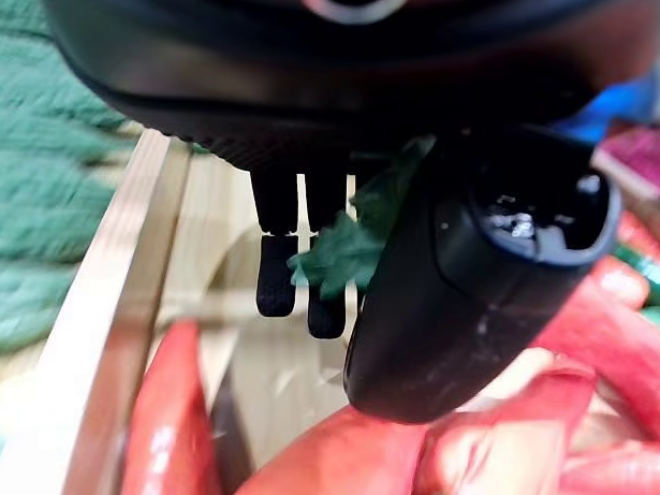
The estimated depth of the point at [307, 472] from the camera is 0.08 metres.
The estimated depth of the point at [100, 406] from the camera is 0.10 metres.
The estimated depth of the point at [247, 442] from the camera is 0.13 metres.
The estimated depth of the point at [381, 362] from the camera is 0.06 metres.
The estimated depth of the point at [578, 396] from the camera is 0.12 metres.
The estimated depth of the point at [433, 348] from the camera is 0.05 metres.
